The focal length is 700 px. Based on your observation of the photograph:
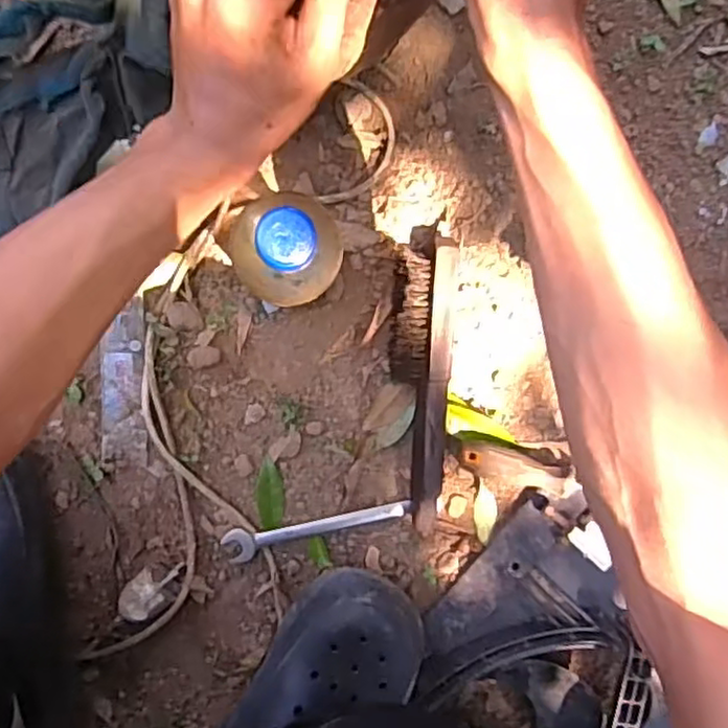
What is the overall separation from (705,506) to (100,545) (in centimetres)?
47.9

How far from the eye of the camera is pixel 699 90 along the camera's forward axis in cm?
60.3

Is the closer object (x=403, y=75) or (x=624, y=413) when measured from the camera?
(x=624, y=413)

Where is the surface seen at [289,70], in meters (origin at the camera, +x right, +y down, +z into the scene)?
(-0.034, -0.133, 0.316)

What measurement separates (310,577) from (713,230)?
46.7 centimetres

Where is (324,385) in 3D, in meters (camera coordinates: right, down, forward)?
(-0.033, 0.018, 0.592)

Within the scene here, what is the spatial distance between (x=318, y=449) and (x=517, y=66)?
0.390 metres

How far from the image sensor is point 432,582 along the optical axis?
0.612 m

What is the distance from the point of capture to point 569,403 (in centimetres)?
29.5

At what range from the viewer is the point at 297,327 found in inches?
23.07

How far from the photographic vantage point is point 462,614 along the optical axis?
2.006 ft

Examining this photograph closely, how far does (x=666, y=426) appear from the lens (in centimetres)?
25.9

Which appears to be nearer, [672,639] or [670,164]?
[672,639]

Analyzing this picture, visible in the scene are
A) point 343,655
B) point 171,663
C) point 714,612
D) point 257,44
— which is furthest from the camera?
point 171,663

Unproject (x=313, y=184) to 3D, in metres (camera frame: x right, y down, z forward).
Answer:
(-0.042, -0.148, 0.577)

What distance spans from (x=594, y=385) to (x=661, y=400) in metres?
0.027

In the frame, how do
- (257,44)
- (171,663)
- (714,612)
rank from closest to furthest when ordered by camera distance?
(714,612)
(257,44)
(171,663)

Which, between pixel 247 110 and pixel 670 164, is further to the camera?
pixel 670 164

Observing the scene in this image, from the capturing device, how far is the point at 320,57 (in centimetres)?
32.1

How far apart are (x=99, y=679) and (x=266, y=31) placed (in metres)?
0.526

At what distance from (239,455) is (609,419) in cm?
37.6

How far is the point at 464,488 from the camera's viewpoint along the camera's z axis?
61.3 centimetres

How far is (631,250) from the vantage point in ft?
0.871
